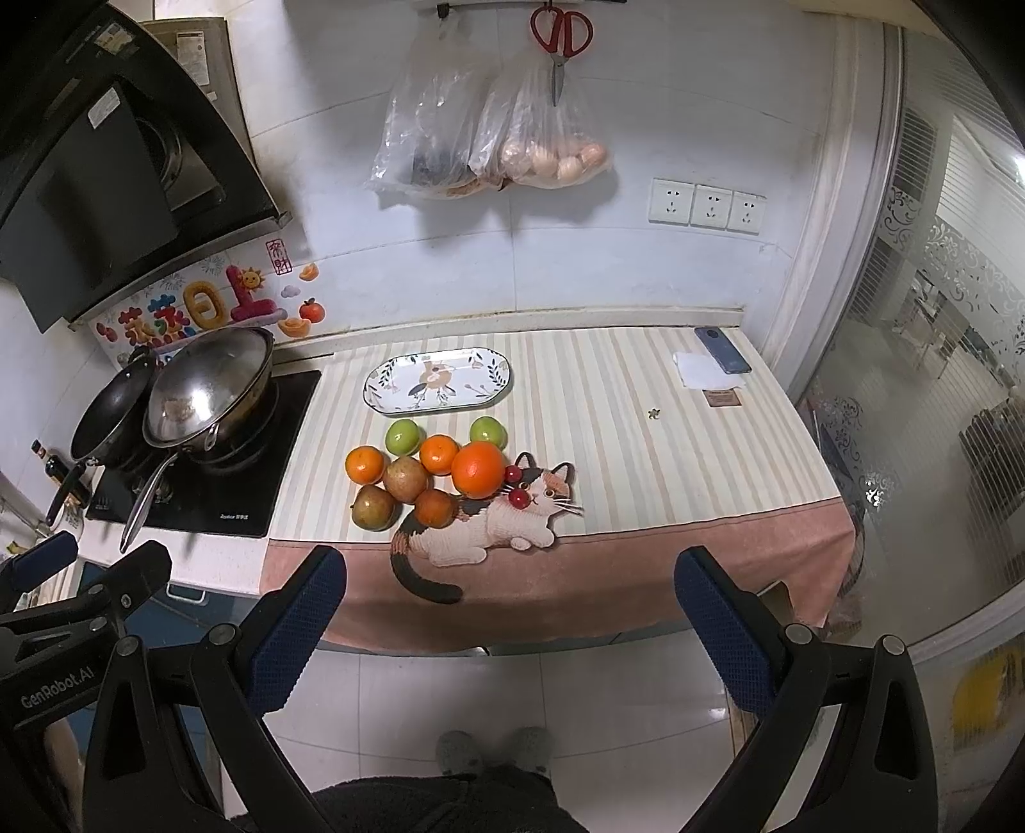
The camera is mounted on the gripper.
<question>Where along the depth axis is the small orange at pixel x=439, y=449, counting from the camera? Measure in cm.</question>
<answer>about 59.3 cm</answer>
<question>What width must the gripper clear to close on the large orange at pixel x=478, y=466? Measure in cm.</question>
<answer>about 7.4 cm</answer>
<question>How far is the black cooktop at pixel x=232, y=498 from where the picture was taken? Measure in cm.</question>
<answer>about 59.2 cm</answer>
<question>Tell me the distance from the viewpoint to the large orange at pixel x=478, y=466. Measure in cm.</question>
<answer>about 54.7 cm</answer>
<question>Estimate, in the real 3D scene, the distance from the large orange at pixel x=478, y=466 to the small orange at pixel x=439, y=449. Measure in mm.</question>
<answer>about 81 mm</answer>
